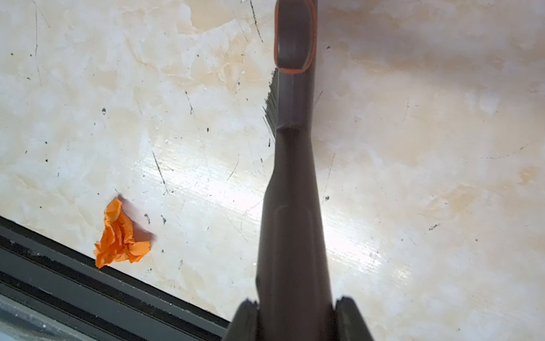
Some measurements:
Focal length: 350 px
### Is the spot at pixel (436,175) in excess of 32 cm from the lens? True or false?
False

### Does the spot at pixel (25,283) sit beyond the 20 cm mark from the camera? True or false?
True

### Please compute the straight-line distance between the spot at pixel (55,326) and the spot at pixel (25,283). Use a full sentence.
The straight-line distance between the spot at pixel (55,326) and the spot at pixel (25,283) is 5 cm.

### What is the distance between the camera and the spot at pixel (455,21)? Use a full sentence.
The estimated depth of the spot at pixel (455,21) from the camera is 22 cm.

### please estimate depth for the spot at pixel (38,110)
Use a full sentence.
The camera depth at the spot at pixel (38,110) is 30 cm.

### What's the z-distance of the spot at pixel (133,291) from the camera? Tell me briefly.
The spot at pixel (133,291) sits 32 cm from the camera.

### what depth is the spot at pixel (55,326) at
Use a full sentence.
The z-distance from the camera to the spot at pixel (55,326) is 34 cm.

### Camera distance of the spot at pixel (109,336)? Use a full sentence.
Seen from the camera, the spot at pixel (109,336) lies at a depth of 33 cm.

